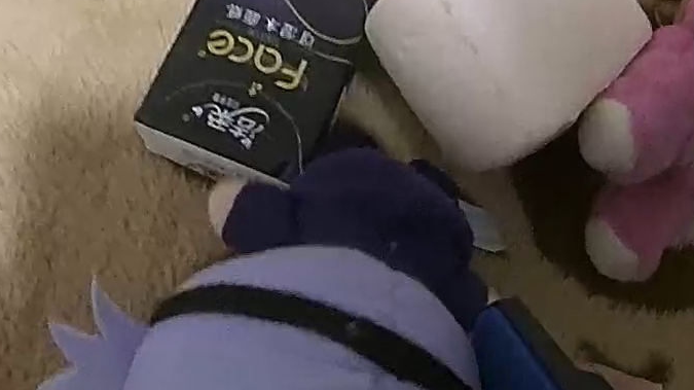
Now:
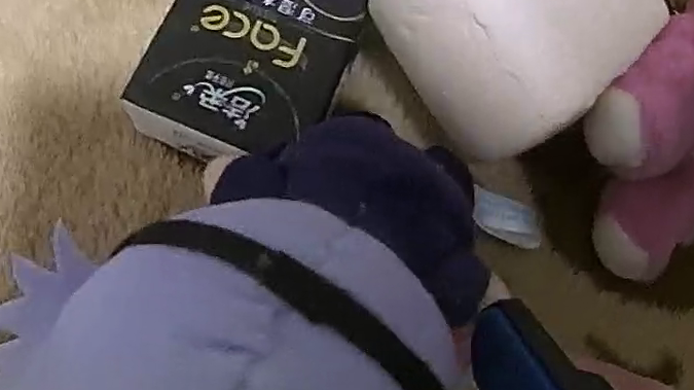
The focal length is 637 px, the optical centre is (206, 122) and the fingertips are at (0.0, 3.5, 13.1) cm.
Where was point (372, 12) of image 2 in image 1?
[368, 35]
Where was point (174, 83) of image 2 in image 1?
[183, 105]
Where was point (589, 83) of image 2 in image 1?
[573, 99]
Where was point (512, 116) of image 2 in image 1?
[500, 131]
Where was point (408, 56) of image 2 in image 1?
[403, 76]
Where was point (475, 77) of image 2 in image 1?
[466, 95]
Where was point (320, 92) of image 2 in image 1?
[320, 111]
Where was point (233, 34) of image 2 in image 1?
[238, 58]
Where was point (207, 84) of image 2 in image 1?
[214, 106]
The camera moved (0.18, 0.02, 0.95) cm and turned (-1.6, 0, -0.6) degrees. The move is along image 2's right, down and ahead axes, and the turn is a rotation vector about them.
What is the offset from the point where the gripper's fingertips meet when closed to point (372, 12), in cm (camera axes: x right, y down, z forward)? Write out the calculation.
In image 1: (368, 35)
Lens distortion: small
Without the rotation = (368, 35) rotated by (1.6, 0, 0.6) degrees = (370, 19)
Disparity in y = 19 − 12 = 7 px, too small to triangulate
Depth by eye ≈ 14.5 cm
Right of the camera ≈ 3.9 cm
Down from the camera ≈ -2.6 cm
From the fingertips = (right, down, depth) − fingertips = (3.9, -2.6, 14.5) − (0.0, 3.5, 13.1) = (3.9, -6.1, 1.4) cm
Is that point where the fingertips would close? no
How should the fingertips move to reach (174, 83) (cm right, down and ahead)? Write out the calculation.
In image 1: (183, 105)
Lens distortion: small
Without the rotation = (183, 105) rotated by (1.6, 0, 0.6) degrees = (183, 87)
Disparity in x = 183 − 174 = 9 px, too small to triangulate
Depth by eye ≈ 15.0 cm
Right of the camera = (x − centre x) × depth / focal length = (174 − 206) × 15.0 / 637 = -0.8 cm
Down from the camera = (y − centre y) × depth / focal length = (83 − 122) × 15.0 / 637 = -0.9 cm
From the fingertips = (right, down, depth) − fingertips = (-0.8, -0.9, 15.0) − (0.0, 3.5, 13.1) = (-0.8, -4.4, 1.9) cm
Is that point where the fingertips would close? no
